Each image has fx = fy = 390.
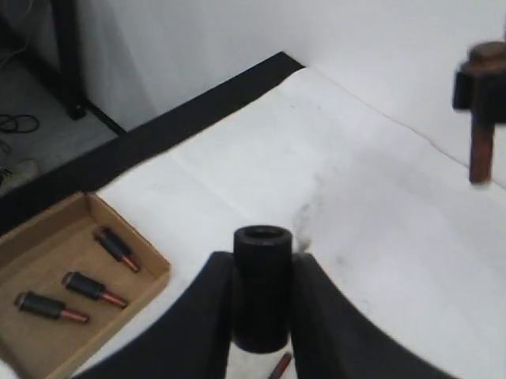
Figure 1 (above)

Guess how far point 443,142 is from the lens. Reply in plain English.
It's 615mm away.
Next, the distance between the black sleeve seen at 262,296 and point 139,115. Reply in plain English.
Looks like 1251mm.
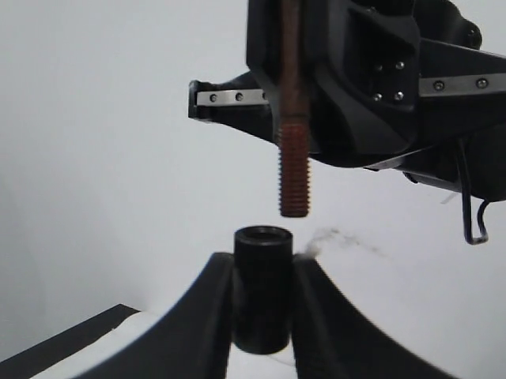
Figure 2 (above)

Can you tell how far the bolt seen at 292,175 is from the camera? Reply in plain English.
Looks like 128mm.
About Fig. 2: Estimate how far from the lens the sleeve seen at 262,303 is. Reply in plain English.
I'd say 108mm.
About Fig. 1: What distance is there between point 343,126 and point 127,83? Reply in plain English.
781mm
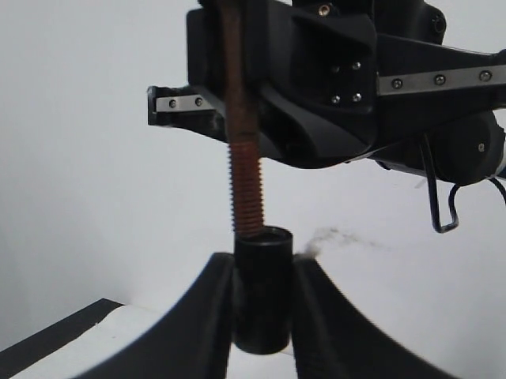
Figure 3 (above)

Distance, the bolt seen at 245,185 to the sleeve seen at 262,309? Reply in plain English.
I get 35mm.
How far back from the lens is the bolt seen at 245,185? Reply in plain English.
It's 116mm away.
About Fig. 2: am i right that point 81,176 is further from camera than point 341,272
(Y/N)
Y
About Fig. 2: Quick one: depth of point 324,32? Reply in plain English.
I'd estimate 116mm.
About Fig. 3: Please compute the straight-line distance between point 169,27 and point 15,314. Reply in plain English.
I get 812mm.
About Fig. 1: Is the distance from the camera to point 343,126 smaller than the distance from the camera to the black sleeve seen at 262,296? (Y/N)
N
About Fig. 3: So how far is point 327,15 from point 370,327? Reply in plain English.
I get 110mm.
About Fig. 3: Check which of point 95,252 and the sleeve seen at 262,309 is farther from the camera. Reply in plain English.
The more distant is point 95,252.
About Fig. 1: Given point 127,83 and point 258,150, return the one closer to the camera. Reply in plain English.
Point 258,150 is nearer the lens.
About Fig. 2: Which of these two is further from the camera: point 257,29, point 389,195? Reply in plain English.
I'd go with point 389,195.
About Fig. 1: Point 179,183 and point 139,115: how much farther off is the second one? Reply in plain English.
Just about 705mm.
